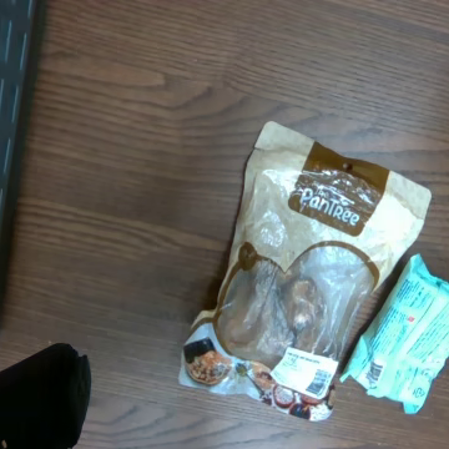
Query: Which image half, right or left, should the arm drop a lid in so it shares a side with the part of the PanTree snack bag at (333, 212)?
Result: right
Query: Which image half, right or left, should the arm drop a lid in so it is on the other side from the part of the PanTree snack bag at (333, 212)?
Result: left
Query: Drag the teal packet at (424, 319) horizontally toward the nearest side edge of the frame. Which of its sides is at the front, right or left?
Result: right
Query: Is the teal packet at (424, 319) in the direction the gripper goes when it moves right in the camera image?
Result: yes
